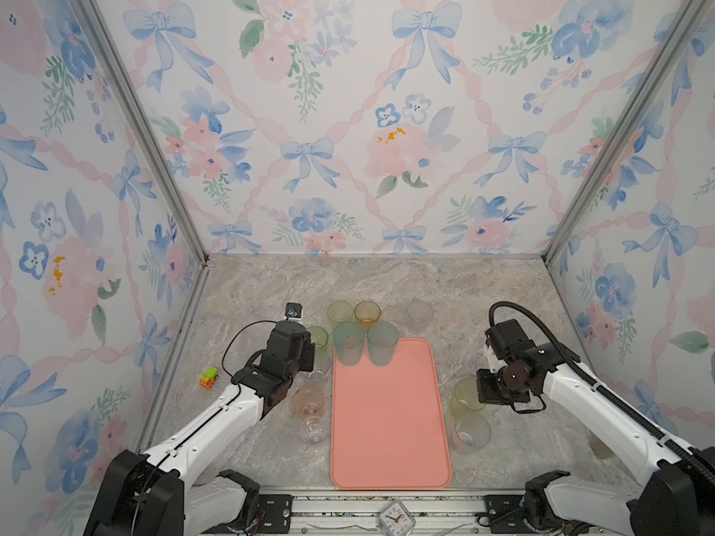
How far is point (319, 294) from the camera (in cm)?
115.2
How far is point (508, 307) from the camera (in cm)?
66.8
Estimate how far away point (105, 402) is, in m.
0.787
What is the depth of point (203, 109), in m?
0.907
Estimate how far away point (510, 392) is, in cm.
70.3
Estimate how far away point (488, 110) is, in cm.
91.8
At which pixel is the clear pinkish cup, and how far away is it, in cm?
(471, 433), 85.4 cm
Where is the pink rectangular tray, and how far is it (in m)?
(387, 431), 0.860 m
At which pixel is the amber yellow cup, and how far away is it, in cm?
(373, 310), 103.7 cm
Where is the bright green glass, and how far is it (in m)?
(319, 334), 0.965 m
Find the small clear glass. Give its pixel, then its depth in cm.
(313, 429), 86.9 cm
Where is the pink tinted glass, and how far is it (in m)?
(308, 402), 0.907 m
